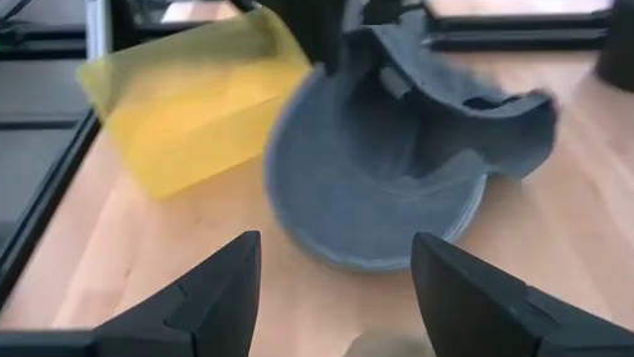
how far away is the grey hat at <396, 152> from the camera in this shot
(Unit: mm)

388 mm

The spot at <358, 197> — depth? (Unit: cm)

35.9 cm

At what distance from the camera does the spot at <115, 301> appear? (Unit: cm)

31.7 cm

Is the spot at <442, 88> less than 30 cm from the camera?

no

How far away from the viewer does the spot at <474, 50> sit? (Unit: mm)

584 mm

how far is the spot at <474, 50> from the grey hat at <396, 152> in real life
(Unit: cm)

29.2 cm

